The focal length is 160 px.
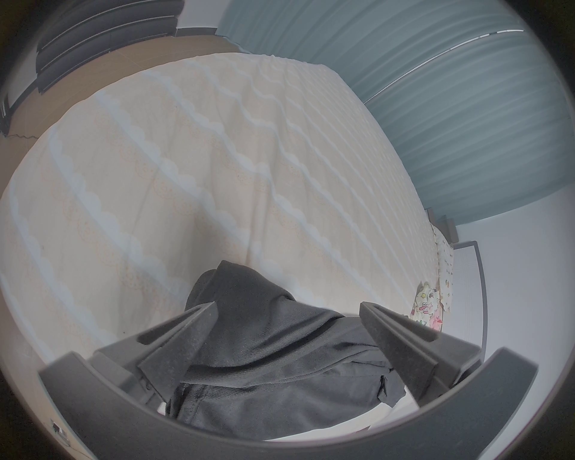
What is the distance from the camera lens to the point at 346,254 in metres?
0.245

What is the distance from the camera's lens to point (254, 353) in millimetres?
119

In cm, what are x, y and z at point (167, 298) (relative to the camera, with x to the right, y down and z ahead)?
(-9.7, 5.5, 10.1)

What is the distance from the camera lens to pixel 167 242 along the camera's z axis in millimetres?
112

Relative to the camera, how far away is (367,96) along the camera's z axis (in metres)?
0.919

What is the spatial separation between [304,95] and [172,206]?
41.1cm

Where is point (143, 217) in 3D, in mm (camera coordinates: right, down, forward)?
(-122, -10, 104)

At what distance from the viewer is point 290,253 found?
0.599ft

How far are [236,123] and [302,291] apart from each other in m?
0.234

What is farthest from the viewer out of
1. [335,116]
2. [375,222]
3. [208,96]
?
[335,116]

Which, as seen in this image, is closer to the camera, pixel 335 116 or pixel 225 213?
pixel 225 213

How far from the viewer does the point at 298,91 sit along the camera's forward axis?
30.9 centimetres

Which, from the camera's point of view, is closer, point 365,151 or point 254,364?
point 254,364

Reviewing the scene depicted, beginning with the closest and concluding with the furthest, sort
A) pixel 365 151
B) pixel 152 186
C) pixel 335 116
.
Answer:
pixel 152 186 < pixel 335 116 < pixel 365 151

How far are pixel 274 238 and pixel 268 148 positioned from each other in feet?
0.418

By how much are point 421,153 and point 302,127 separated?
1.500 m

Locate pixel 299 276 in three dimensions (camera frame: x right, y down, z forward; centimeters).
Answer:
(1.5, 5.6, 18.2)

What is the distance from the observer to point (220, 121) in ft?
0.544

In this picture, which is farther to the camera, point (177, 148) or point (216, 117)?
point (216, 117)

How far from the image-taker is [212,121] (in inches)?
6.25

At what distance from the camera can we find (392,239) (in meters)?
0.392

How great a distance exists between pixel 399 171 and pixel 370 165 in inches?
20.33

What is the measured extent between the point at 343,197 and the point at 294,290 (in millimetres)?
195
